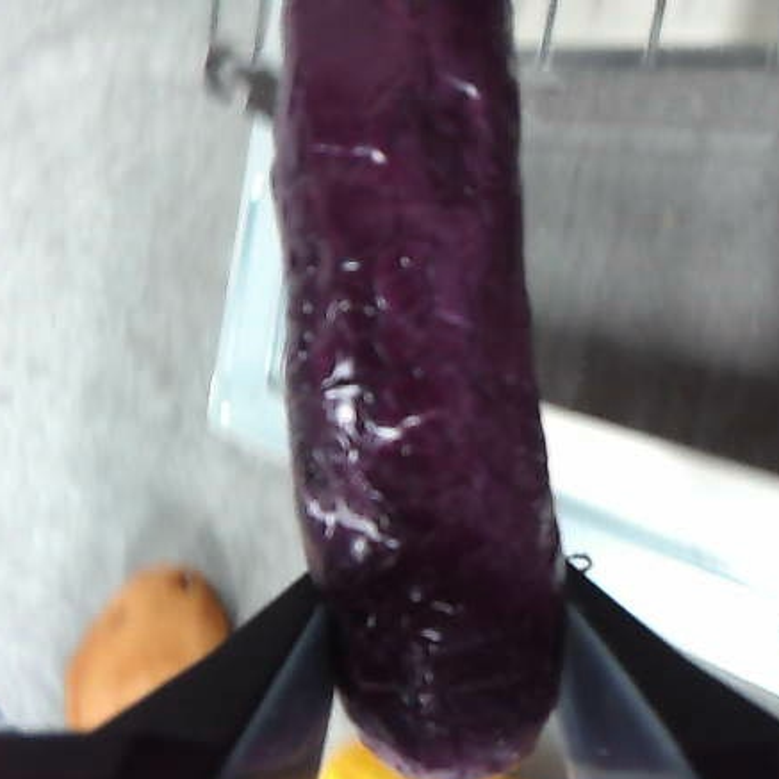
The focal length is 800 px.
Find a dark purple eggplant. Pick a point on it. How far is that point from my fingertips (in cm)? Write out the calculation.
Where the fingertips would meet: pixel (448, 580), depth ≈ 13.4 cm
Dark purple eggplant: pixel (428, 524), depth ≈ 10.0 cm
Forward = object depth − fingertip depth = 10.0 − 13.4 = -3.4 cm
Right of the fingertips ≈ -0.2 cm
Down from the fingertips ≈ -1.4 cm
Straight-line distance = √(forward² + right² + down²) = √((-3.4)² + (-0.2)² + (-1.4)²) = 3.7 cm
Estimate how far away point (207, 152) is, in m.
0.348
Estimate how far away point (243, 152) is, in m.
0.333
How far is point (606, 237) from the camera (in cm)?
23.5
